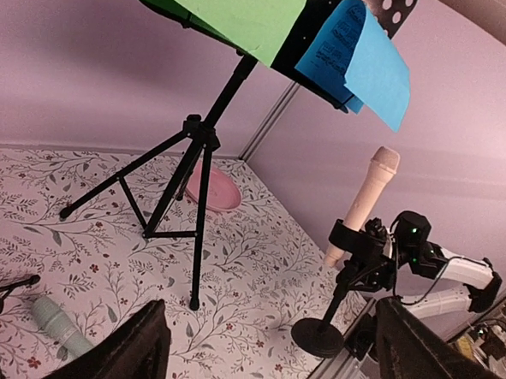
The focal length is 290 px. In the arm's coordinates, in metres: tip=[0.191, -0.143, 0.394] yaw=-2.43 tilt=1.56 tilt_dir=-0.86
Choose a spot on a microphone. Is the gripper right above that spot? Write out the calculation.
Microphone: at (50, 318)
Going straight down, the gripper lands: below the picture
Gap right in the picture: about -0.124 m
Gap up in the picture: about 0.100 m
Picture right, in the arm's axes = (cos(yaw), sin(yaw)) = (cos(-2.43), sin(-2.43)) = (-0.757, -0.653)
Picture up, in the arm's axes = (-sin(yaw), cos(yaw)) = (0.653, -0.757)
Move = gap right * picture right + gap up * picture up = -0.124 * (-0.757, -0.653) + 0.100 * (0.653, -0.757) = (0.159, 0.005) m
Goal = tip + move = (0.191, -0.143) + (0.159, 0.005) = (0.350, -0.138) m
Length of the move = sqrt(0.159^2 + 0.005^2) = 0.159 m
Lined up (within 0.02 m)? 0.159 >= 0.02, so no
